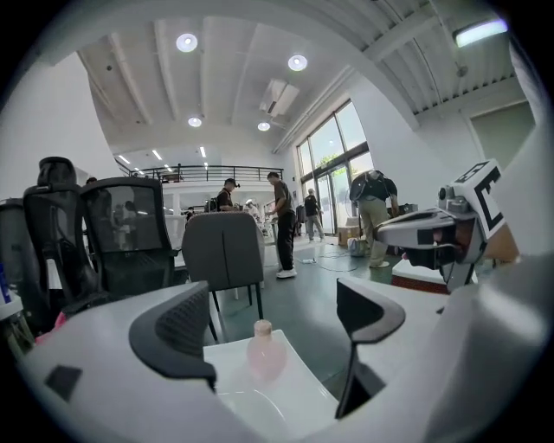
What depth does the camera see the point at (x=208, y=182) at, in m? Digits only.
5.137
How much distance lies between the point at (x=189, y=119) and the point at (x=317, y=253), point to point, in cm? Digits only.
612.5
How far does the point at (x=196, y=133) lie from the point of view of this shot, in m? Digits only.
4.749
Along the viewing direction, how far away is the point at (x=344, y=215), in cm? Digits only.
424.6
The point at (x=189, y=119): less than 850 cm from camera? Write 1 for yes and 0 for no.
1
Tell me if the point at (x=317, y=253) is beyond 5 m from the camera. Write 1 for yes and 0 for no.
0
